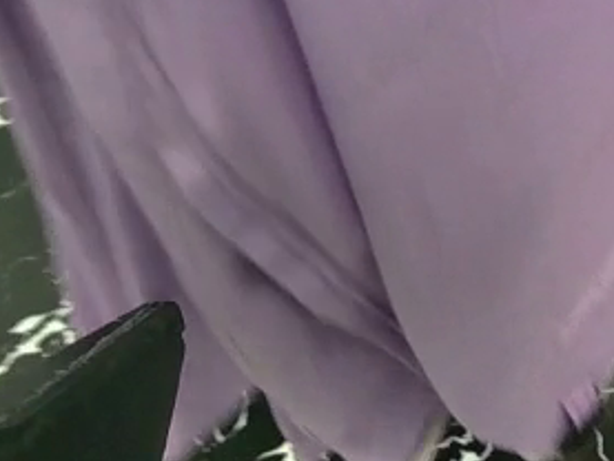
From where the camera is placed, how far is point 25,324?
481 millimetres

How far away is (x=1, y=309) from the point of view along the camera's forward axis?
0.48m

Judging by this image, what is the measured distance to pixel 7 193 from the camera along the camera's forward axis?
0.52 metres

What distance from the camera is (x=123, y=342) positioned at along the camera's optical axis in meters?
0.13

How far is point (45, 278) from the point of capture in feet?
1.62

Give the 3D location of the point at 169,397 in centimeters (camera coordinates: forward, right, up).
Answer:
(15.1, -2.2, -2.8)

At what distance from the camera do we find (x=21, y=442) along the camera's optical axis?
0.325 ft

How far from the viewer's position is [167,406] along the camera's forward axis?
14.9 cm

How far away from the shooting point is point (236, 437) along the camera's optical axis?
45.0 centimetres

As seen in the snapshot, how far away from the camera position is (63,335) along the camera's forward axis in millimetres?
478
